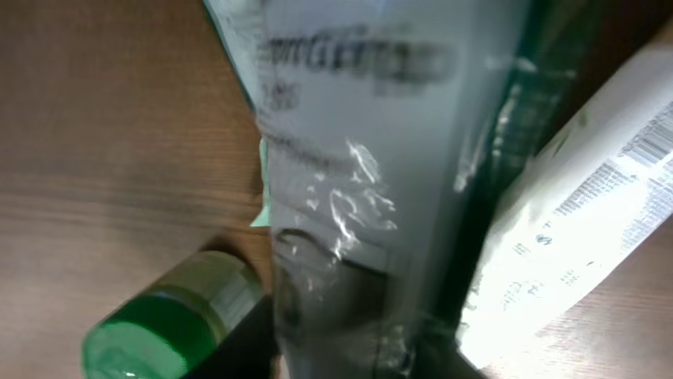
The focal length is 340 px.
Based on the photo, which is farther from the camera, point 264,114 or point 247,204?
point 247,204

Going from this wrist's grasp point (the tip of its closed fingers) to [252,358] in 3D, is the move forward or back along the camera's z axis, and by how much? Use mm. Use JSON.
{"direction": "back", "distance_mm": 28}

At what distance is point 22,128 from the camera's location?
249mm

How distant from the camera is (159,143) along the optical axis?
0.227m

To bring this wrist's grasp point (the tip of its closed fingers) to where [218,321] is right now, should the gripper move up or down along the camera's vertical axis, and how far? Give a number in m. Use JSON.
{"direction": "down", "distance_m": 0.036}

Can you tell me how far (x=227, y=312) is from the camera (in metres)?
0.190

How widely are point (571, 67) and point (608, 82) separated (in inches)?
0.91

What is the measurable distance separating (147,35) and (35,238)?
0.195 metres

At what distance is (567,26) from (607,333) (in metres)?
0.169

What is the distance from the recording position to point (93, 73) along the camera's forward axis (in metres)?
0.225

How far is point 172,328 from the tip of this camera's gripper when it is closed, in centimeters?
10.6

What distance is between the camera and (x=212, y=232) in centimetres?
23.4

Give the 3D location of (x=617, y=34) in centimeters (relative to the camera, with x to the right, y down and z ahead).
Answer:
(13.4, -7.3, 16.0)

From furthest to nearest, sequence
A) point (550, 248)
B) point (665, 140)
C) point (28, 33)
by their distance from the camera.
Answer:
1. point (28, 33)
2. point (550, 248)
3. point (665, 140)

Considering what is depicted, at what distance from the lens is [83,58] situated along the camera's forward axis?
22.4 cm

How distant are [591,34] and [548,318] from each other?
0.453ft

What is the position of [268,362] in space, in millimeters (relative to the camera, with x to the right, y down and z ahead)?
(-15, 41, 80)

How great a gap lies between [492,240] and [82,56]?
27.4cm

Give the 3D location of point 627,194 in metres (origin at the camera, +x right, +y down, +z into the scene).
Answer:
(0.117, 0.002, 0.135)

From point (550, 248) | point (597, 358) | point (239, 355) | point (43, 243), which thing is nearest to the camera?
point (239, 355)

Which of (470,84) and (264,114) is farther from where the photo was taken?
(264,114)

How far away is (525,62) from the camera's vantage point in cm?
16.7

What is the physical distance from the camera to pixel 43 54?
0.752ft

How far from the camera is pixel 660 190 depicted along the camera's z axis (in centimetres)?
13.2

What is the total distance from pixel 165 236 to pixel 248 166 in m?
0.087

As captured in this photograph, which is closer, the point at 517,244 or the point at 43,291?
the point at 517,244

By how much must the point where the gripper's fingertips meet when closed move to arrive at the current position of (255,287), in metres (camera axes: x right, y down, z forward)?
(-0.052, 0.030, 0.130)
